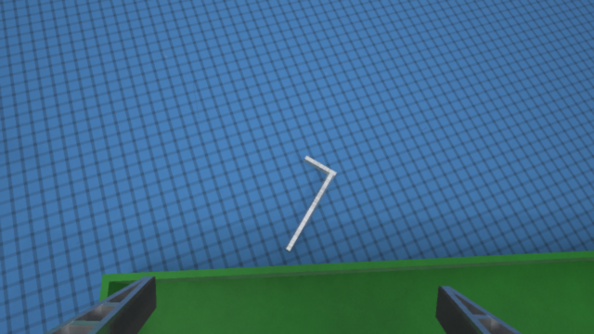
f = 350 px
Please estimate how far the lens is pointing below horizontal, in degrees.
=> 68
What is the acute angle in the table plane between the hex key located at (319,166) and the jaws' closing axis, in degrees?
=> 62
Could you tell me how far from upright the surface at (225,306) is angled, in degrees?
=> 90
